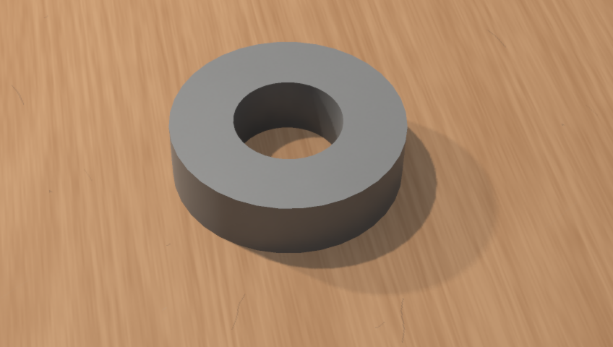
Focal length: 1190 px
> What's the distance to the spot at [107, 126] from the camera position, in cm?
~36.8 cm.
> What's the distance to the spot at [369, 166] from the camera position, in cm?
~33.2 cm.
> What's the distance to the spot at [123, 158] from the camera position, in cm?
~35.9 cm.
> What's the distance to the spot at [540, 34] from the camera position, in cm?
~40.3 cm.
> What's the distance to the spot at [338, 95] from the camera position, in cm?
~35.2 cm.
